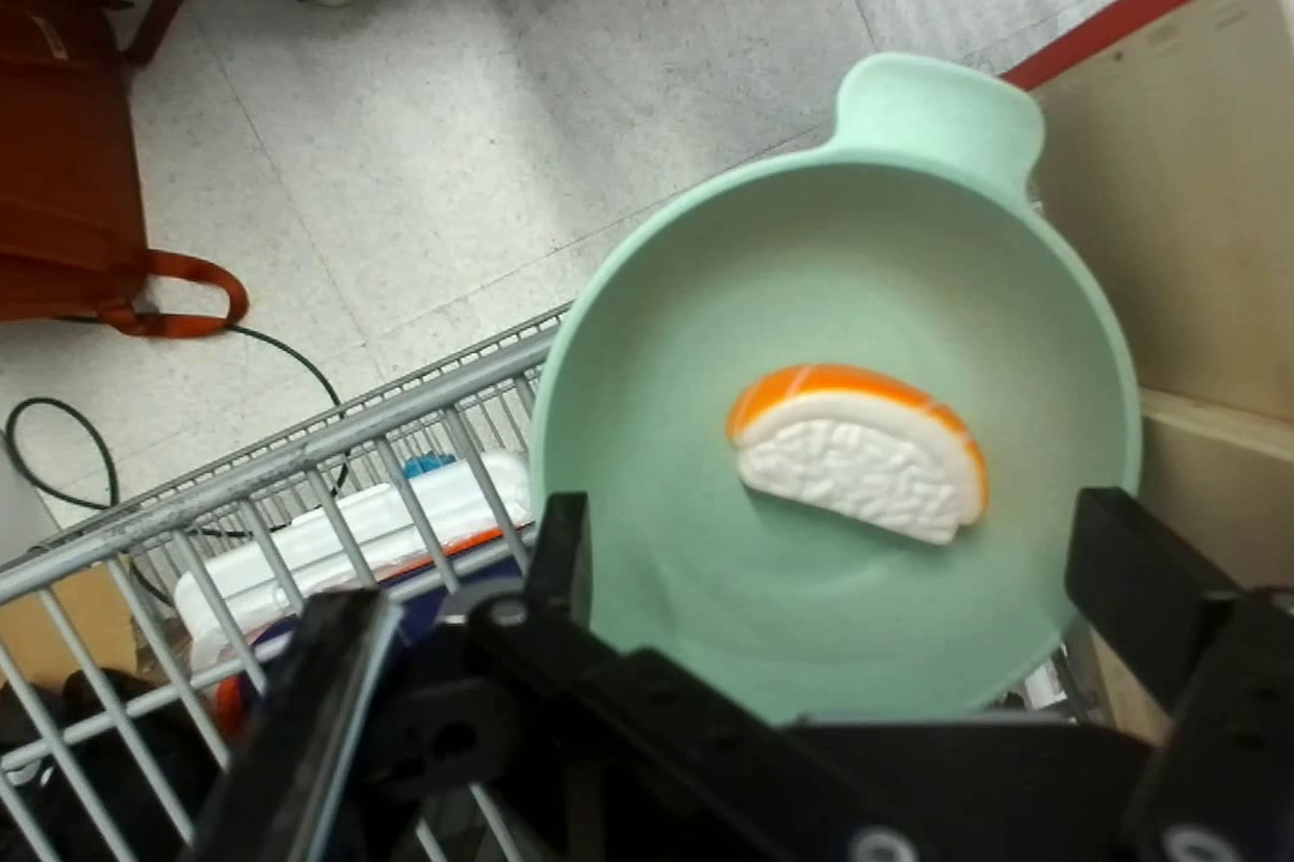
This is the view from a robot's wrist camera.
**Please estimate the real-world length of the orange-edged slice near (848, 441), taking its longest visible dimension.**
Approx. 5.7 cm.

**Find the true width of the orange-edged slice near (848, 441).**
Approx. 3.3 cm.

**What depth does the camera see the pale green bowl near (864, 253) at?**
Approx. 18.2 cm.

